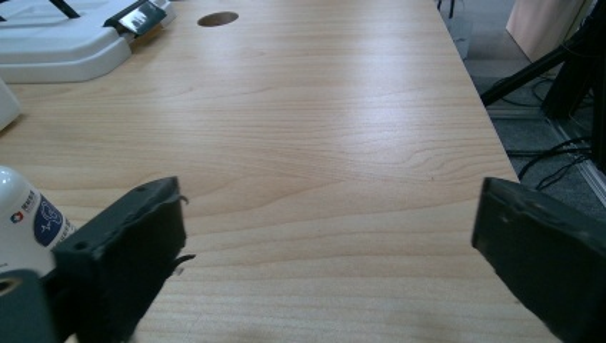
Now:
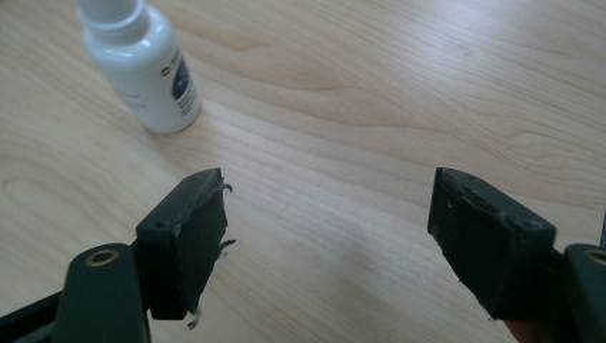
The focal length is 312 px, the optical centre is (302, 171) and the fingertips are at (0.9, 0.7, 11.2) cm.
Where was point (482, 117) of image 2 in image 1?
[373, 155]
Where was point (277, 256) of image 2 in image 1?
out of view
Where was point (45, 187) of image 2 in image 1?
out of view
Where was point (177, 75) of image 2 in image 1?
[38, 218]
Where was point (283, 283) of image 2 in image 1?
out of view
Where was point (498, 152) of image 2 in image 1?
[400, 177]
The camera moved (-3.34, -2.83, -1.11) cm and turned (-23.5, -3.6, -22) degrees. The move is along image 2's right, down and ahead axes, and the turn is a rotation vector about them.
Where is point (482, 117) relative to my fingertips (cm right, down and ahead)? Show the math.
In image 1: (373, 155)
Lens distortion: small
With the camera's turn undone = (373, 155) rotated by (23.5, 3.6, 22) degrees = (429, 55)
Shift in y = 55 - 117 = -62 px
Pixels from centre = 55 - 171 = -116 px
Depth = (focal length * move down - pixels from centre * move ahead) / shift = (312 * (-2.83) - (-116) * (-1.11)) / (-62) = (-882.96 - 128.76) / (-62) = -1011.72 / (-62) = 16.3 cm
Right of the camera = (x - centre x) * depth / focal length = (482 - 302) * 16.3 / 312 = 9.4 cm
Down from the camera = (y - centre y) * depth / focal length = (117 - 171) * 16.3 / 312 = -2.8 cm
From the fingertips = (right, down, depth) - fingertips = (9.4, -2.8, 16.3) - (0.9, 0.7, 11.2) = (8.5, -3.5, 5.1) cm
Between the fingers? no
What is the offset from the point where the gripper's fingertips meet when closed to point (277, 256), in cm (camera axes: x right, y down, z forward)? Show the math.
In image 1: out of view, so can't triangulate
Estimated depth ~ 13.2 cm
Right of the camera = (x - centre x) * depth / focal length = (277 - 302) * 13.2 / 312 = -1.1 cm
Down from the camera = (y - centre y) * depth / focal length = (256 - 171) * 13.2 / 312 = 3.6 cm
From the fingertips = (right, down, depth) - fingertips = (-1.1, 3.6, 13.2) - (0.9, 0.7, 11.2) = (-2.0, 2.9, 2.0) cm
Between the fingers? no
